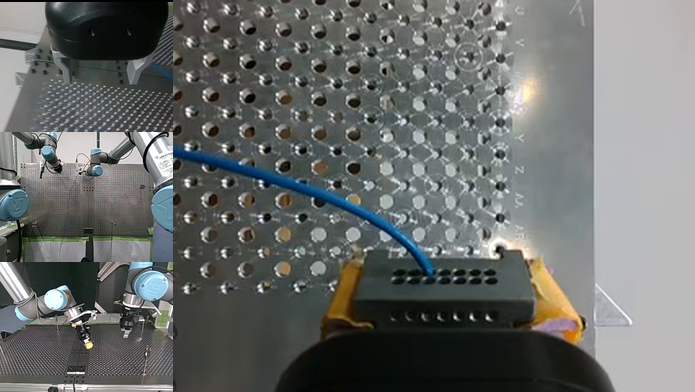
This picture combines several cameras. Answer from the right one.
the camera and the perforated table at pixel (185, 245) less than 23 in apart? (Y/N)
Y

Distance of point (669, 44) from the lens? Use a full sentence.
The z-distance from the camera to point (669, 44) is 13.4 in.

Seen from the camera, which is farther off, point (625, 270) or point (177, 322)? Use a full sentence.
Between point (625, 270) and point (177, 322), the one lying at greater depth is point (625, 270).

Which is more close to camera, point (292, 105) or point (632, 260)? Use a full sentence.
Between point (292, 105) and point (632, 260), the one that comes first in depth is point (292, 105).

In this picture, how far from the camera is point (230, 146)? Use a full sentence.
Measured from the camera, point (230, 146) is 11.3 in away.

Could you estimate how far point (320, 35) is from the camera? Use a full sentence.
Point (320, 35) has a depth from the camera of 11.7 in.

